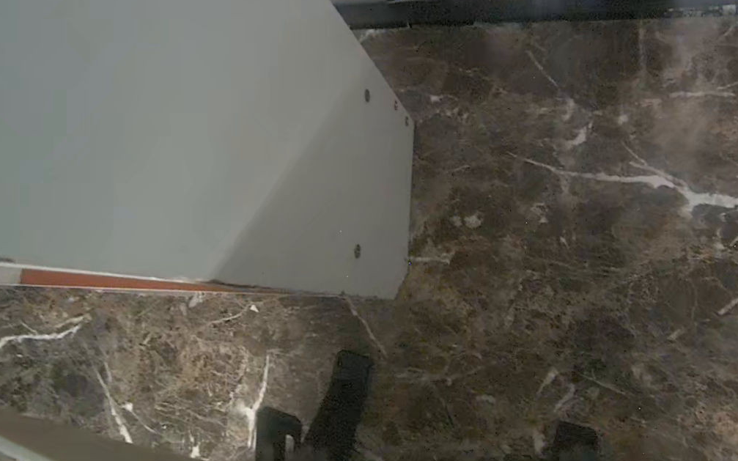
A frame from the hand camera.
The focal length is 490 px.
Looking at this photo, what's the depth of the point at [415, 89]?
441 millimetres

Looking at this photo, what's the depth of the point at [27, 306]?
550 millimetres

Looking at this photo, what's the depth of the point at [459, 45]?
432 millimetres

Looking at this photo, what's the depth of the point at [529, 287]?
383 millimetres

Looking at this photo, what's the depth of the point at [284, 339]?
448 millimetres

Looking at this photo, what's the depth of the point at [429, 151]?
428 millimetres

